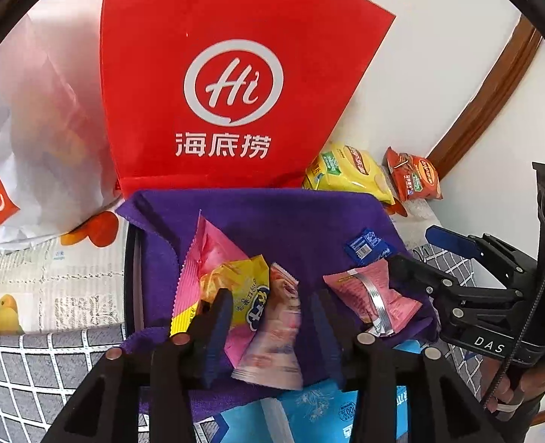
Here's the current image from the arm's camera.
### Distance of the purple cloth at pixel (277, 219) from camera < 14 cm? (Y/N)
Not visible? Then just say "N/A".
N

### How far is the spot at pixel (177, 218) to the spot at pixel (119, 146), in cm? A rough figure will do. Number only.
10

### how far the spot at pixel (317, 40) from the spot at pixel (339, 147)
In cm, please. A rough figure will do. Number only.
24

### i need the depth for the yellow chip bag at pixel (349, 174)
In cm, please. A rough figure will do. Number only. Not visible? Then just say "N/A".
34

